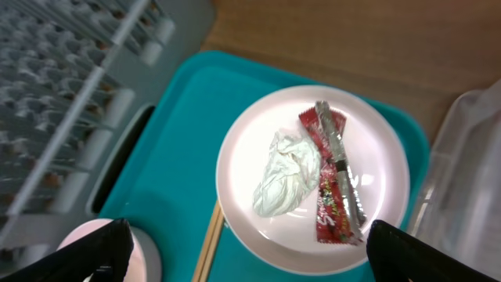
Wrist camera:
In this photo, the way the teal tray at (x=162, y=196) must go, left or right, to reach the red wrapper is right.
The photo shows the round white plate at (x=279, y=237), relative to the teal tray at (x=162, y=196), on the right.
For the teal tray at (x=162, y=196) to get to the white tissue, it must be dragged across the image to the right.
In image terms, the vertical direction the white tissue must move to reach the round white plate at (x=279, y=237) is down.
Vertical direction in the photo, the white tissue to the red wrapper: down.
